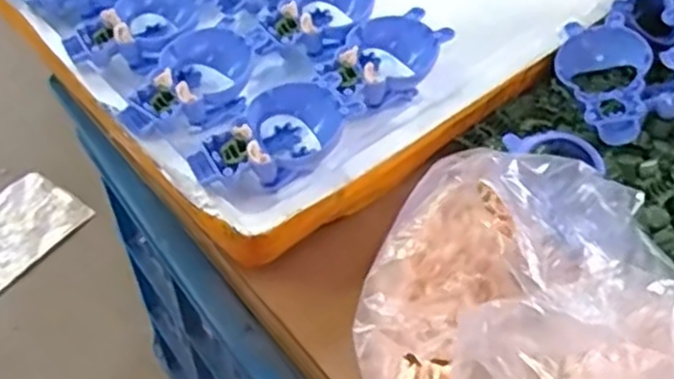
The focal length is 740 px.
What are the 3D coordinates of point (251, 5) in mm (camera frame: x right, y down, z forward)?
(-61, -132, 529)

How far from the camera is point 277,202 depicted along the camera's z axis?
42.7cm

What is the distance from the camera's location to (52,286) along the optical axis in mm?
972

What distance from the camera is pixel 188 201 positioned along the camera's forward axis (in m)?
0.434

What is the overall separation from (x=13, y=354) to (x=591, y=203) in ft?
2.540

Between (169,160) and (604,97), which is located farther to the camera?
(604,97)

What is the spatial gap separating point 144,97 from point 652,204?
31.6cm

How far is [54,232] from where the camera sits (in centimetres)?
102.7

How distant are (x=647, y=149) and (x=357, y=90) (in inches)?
7.50

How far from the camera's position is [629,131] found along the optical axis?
473mm

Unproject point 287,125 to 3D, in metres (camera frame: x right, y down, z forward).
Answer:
(-0.031, -0.041, 0.469)

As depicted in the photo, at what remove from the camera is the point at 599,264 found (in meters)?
0.340

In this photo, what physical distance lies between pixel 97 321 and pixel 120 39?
1.722 feet

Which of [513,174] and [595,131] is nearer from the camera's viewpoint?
[513,174]

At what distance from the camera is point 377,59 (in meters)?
0.522

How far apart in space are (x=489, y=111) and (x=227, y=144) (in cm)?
18.9

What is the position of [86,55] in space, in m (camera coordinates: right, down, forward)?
(-0.168, -0.090, 0.494)

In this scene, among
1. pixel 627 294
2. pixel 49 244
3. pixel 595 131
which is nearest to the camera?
pixel 627 294

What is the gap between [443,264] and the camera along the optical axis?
0.420m

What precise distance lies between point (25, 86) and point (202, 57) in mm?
860

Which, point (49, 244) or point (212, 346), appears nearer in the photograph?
point (212, 346)

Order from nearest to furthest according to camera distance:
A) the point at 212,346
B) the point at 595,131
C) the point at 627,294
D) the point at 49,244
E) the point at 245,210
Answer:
1. the point at 627,294
2. the point at 245,210
3. the point at 595,131
4. the point at 212,346
5. the point at 49,244

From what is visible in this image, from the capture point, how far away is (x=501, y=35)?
55.6 cm
